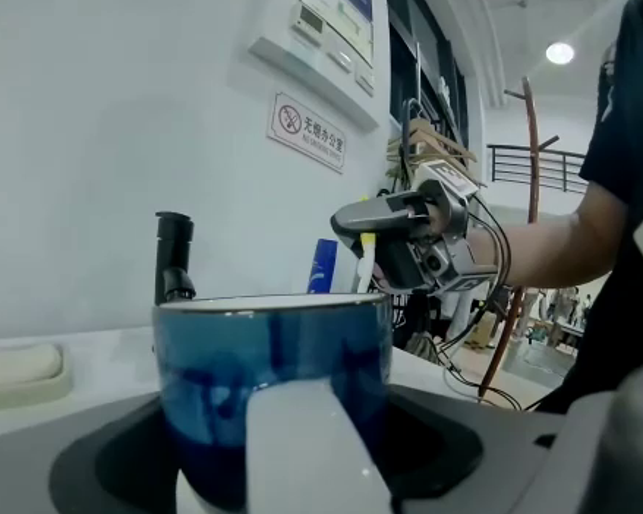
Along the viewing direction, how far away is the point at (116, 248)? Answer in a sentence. The distance between the lens and the point at (116, 248) is 23.1 cm.
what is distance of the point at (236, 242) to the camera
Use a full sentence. The distance from the camera to the point at (236, 242) comes out to 39.2 cm.
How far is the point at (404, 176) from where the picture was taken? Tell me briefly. The point at (404, 176) sits 67.5 cm from the camera.
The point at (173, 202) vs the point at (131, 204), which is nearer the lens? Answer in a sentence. Between the point at (173, 202) and the point at (131, 204), the one more in the foreground is the point at (131, 204).
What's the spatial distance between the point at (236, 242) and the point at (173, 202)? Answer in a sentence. The direct distance between the point at (236, 242) and the point at (173, 202) works out to 13.6 cm.
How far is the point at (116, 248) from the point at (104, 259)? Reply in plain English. Straight-line distance, the point at (116, 248) to the point at (104, 259): 2.5 cm.
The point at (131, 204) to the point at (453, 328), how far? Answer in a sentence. As the crow flies, the point at (131, 204) to the point at (453, 328) is 132.7 cm.
